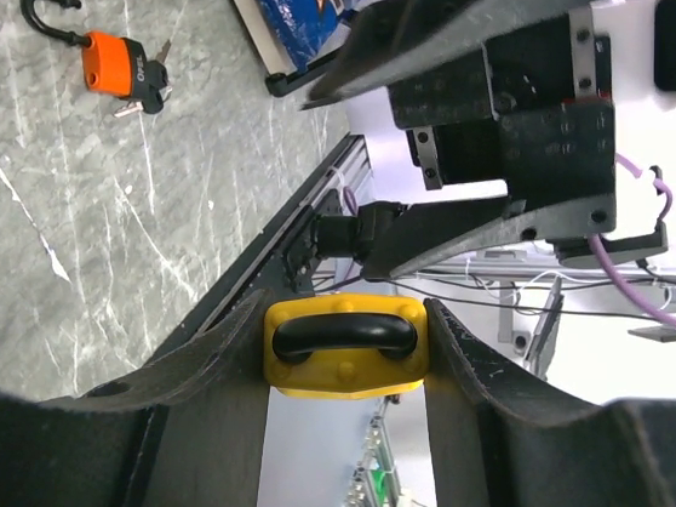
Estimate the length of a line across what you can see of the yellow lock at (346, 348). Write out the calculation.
Actual size ≈ 2.8 cm
Opposite edges: (346, 294), (346, 398)
Size in the image = 398 - 294 = 104 px
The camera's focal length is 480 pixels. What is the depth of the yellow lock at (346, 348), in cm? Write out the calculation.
Distance = focal length × actual size / size in the image = 480 × 2.8 / 104 = 12.9 cm
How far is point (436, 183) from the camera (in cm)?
25.7
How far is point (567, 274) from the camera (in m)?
0.882
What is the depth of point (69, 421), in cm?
4.4
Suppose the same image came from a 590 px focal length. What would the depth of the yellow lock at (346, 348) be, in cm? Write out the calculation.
Distance = focal length × actual size / size in the image = 590 × 2.8 / 104 = 15.9 cm
